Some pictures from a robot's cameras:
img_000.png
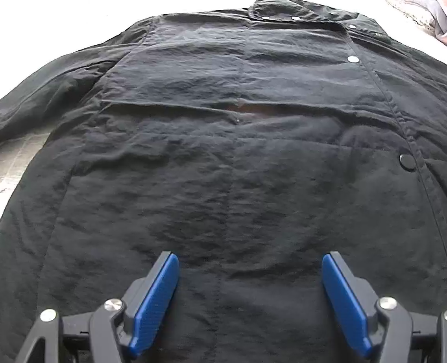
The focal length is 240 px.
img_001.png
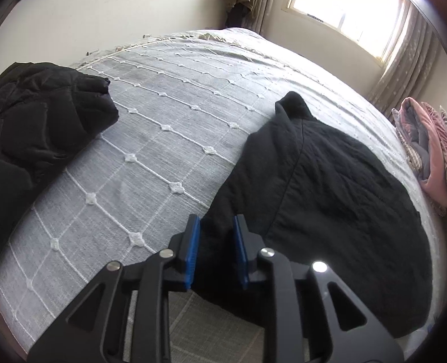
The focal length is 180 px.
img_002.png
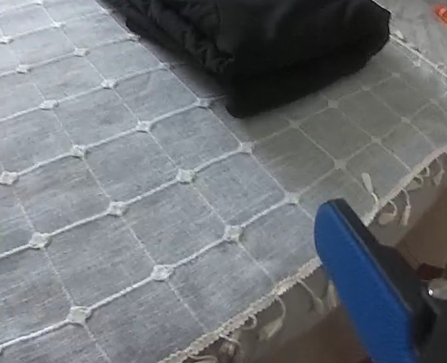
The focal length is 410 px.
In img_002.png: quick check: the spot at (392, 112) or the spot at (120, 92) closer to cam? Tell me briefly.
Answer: Going with the spot at (120, 92).
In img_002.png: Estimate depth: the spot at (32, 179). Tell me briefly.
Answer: 0.316 meters or so.
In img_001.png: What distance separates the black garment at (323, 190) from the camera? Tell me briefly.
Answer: The black garment at (323, 190) sits about 0.181 meters away.
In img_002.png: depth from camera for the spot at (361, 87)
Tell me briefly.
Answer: Its depth is about 0.483 meters.
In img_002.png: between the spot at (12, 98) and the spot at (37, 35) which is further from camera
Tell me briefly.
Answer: Farther: the spot at (37, 35)
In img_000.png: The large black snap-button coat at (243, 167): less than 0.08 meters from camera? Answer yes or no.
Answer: no
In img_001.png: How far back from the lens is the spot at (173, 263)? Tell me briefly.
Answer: 0.075 meters or so.
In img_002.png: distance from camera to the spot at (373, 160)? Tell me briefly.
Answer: It's roughly 0.412 meters from the lens.
